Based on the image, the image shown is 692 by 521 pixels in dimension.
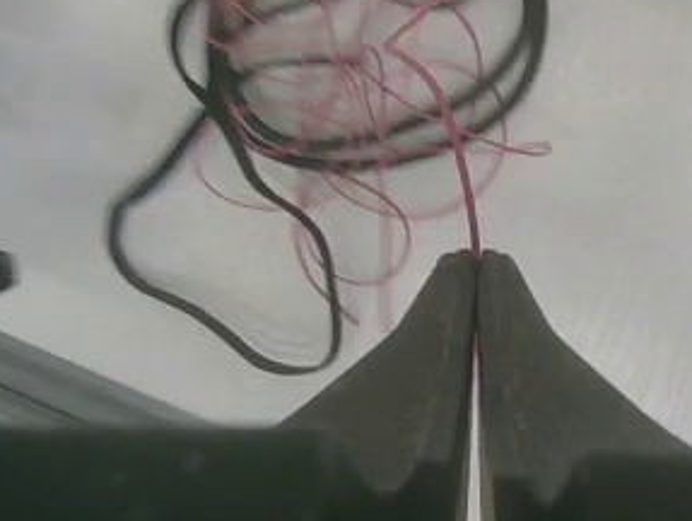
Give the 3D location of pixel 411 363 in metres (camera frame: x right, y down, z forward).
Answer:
(0.007, 0.010, 0.099)

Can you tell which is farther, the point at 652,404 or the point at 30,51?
the point at 30,51

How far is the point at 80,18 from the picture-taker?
0.426 metres

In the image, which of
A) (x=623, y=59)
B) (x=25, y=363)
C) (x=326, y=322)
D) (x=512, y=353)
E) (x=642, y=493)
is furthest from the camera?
(x=25, y=363)

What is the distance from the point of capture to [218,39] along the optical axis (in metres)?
0.401

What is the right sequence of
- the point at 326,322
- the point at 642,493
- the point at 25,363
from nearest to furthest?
the point at 642,493 < the point at 326,322 < the point at 25,363

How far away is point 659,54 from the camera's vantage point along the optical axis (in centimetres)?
34.8

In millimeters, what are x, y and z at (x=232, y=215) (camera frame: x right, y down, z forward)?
(-48, -20, 419)

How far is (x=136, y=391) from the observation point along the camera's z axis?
0.452m

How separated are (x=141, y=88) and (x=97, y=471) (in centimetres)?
40.3

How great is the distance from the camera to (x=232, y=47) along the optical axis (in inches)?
15.77

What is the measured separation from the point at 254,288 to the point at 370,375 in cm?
32.7

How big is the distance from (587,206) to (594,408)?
0.967 feet

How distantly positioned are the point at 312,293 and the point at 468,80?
0.114 m

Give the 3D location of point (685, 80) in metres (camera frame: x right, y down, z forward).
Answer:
(0.131, -0.069, 0.346)

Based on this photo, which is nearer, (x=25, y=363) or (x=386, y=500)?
(x=386, y=500)

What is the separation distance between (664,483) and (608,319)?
354mm

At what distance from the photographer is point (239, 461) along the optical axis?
35 mm

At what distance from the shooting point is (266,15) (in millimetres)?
395

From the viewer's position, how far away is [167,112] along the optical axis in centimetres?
42.0

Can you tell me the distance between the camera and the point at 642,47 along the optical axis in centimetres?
34.9

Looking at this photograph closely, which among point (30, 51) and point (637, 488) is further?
point (30, 51)

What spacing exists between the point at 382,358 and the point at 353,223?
30.0cm
